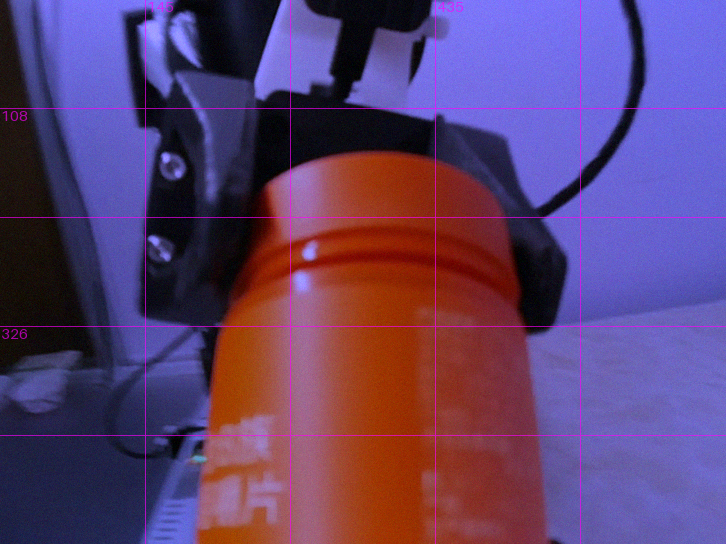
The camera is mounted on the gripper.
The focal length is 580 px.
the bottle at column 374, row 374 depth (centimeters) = 7
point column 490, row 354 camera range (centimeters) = 7
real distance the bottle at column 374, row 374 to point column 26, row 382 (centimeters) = 82
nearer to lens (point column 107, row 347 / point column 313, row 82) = point column 313, row 82
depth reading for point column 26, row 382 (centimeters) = 73
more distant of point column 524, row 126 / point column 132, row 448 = point column 524, row 126
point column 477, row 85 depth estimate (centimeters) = 69
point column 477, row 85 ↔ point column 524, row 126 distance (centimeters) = 8
